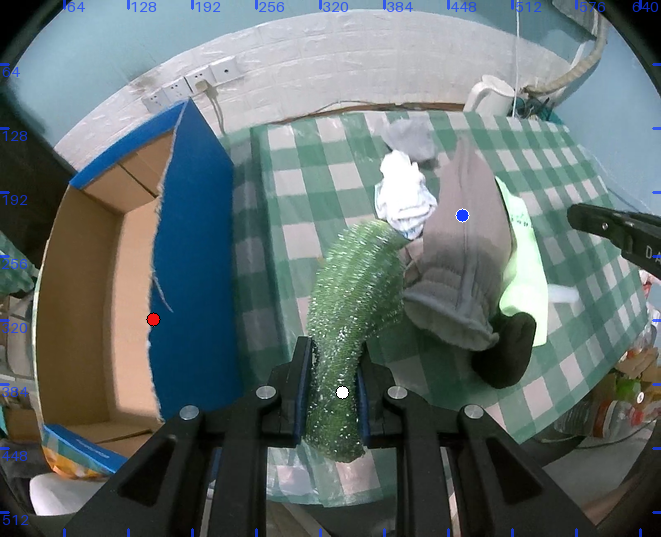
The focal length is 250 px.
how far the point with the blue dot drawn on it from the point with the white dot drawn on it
about 14.6 centimeters

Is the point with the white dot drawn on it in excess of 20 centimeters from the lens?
no

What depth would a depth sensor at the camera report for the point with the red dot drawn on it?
about 10.6 centimeters

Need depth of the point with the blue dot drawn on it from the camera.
about 16.1 centimeters

